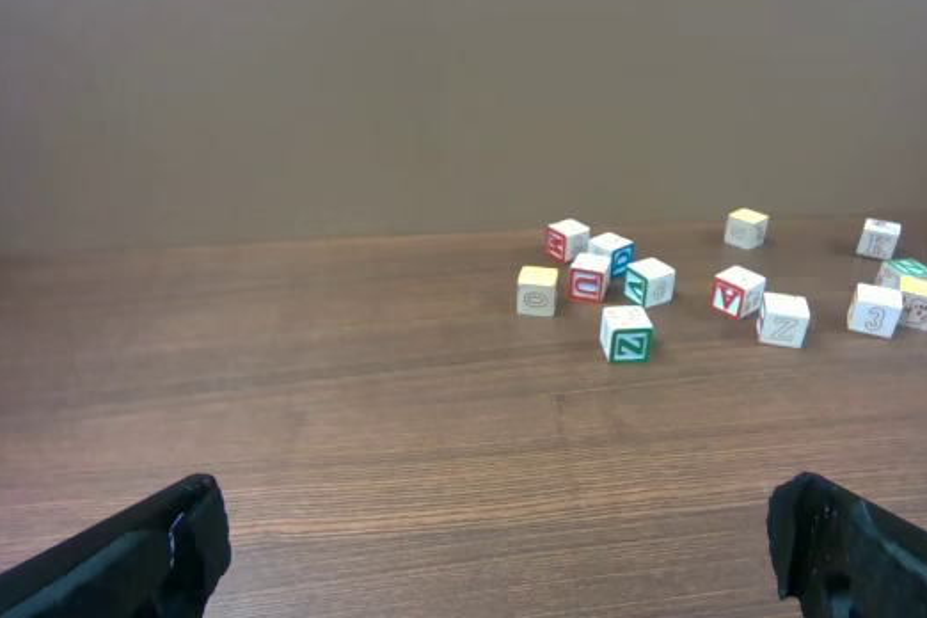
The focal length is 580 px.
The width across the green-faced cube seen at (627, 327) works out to four centimetres.
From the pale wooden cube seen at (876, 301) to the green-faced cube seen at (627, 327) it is twenty centimetres.
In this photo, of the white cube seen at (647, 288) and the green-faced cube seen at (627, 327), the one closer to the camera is the green-faced cube.
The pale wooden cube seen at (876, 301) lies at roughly forty-four centimetres from the camera.
